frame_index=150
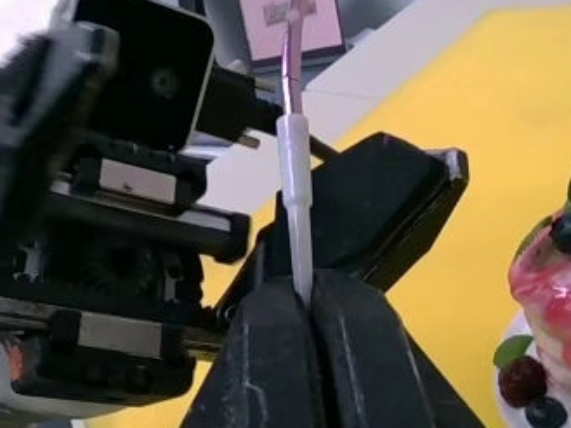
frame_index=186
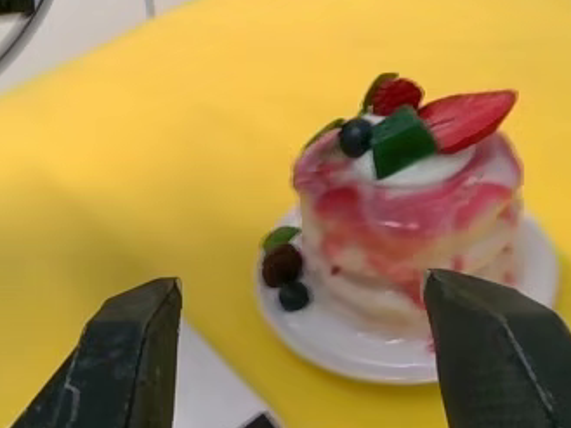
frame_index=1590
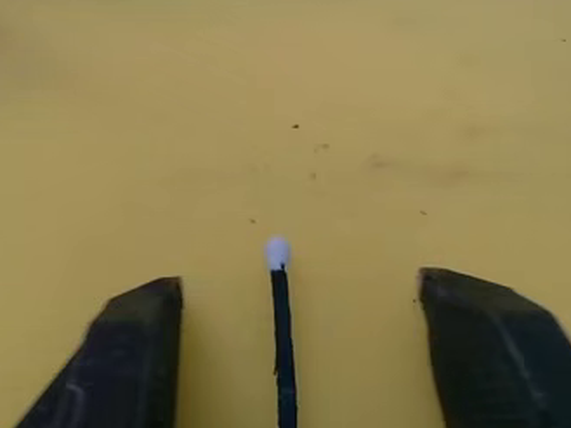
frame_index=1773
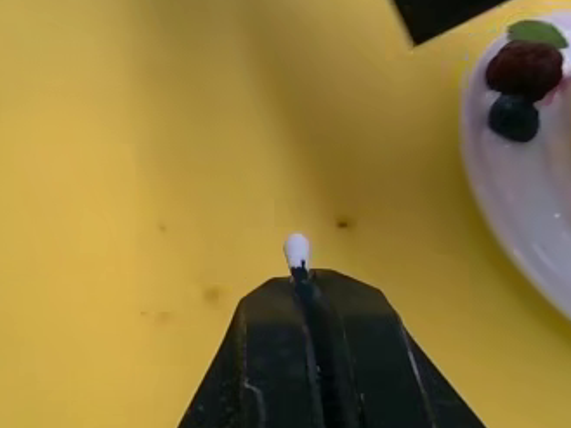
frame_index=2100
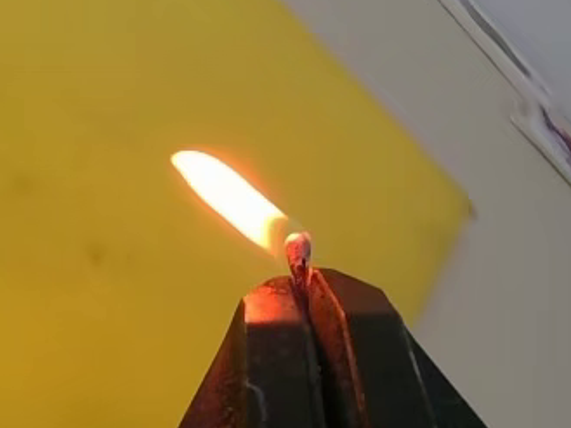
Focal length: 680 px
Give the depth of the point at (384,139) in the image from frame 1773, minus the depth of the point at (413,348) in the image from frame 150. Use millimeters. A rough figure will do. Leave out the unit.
133
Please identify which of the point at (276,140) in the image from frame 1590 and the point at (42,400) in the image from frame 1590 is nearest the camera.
point at (42,400) in the image from frame 1590
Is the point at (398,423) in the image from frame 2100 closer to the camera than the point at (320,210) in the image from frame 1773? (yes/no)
yes
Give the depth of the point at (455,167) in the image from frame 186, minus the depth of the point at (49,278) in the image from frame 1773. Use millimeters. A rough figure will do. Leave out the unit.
75
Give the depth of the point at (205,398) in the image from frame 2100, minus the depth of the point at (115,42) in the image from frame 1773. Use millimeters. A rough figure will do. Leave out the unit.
-134
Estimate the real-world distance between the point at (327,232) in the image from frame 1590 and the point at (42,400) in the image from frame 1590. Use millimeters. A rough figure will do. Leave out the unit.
64
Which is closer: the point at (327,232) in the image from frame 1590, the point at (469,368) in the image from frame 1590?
point at (469,368) in the image from frame 1590
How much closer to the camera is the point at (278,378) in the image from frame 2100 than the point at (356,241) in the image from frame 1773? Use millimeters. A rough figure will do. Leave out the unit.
120
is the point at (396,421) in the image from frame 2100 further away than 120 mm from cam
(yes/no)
no
